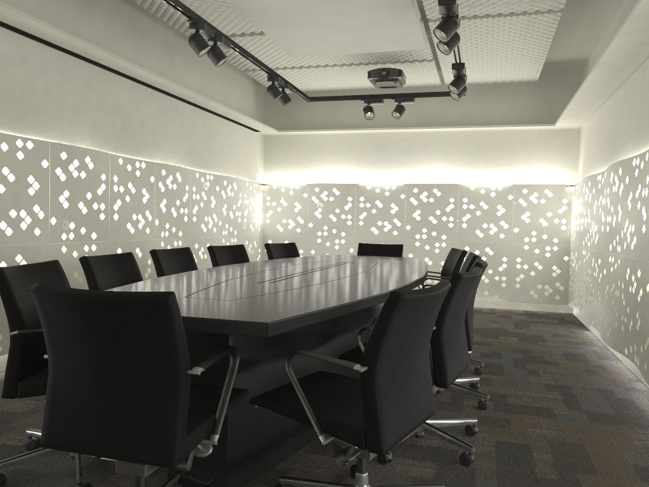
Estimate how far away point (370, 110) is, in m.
5.032
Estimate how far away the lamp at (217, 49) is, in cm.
348.5
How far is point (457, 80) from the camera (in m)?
3.939
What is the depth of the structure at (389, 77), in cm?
537.4
